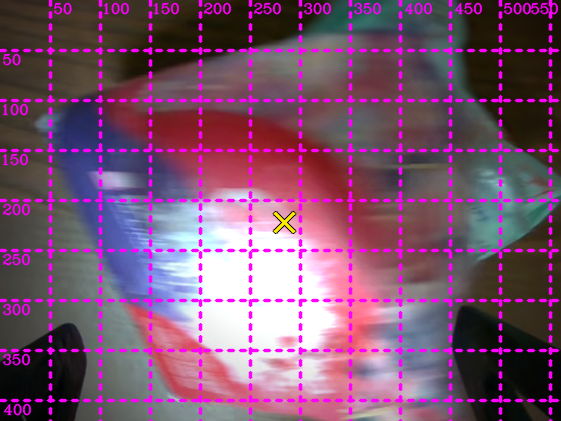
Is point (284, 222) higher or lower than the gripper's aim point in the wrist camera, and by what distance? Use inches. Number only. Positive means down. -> -1
